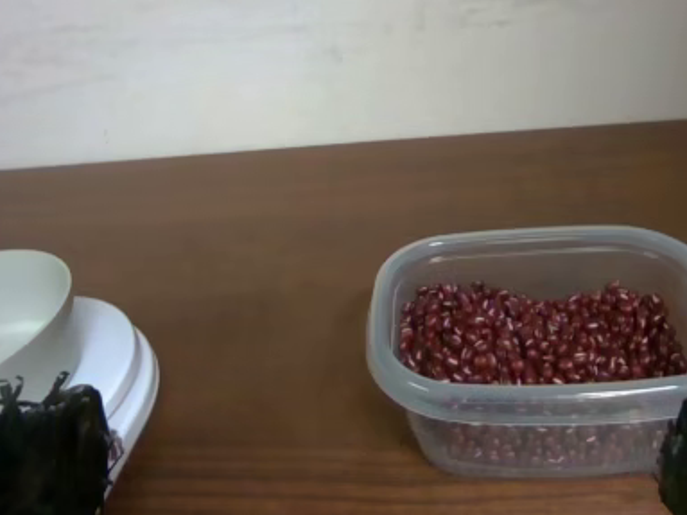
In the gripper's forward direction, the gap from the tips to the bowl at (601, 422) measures 9 centimeters.
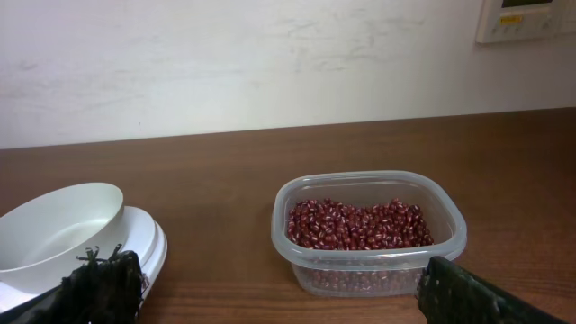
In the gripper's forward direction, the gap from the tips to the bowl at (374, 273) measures 10 centimeters.
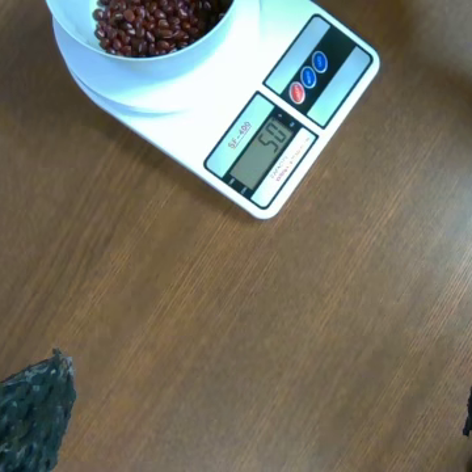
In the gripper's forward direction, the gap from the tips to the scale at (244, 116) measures 24 centimeters.
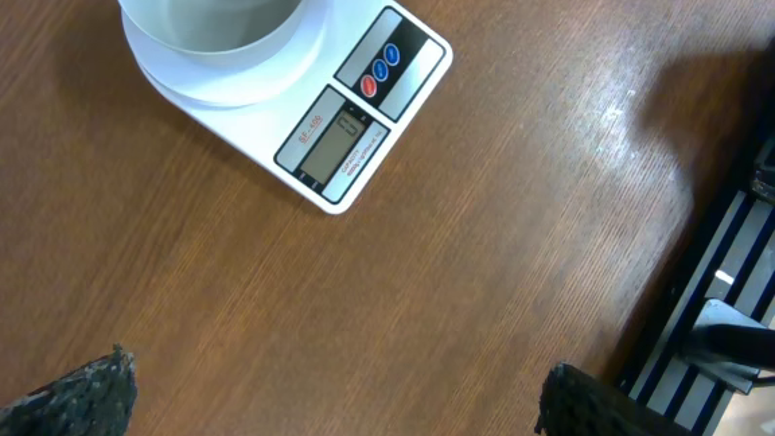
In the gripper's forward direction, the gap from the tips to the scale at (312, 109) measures 24 centimeters.
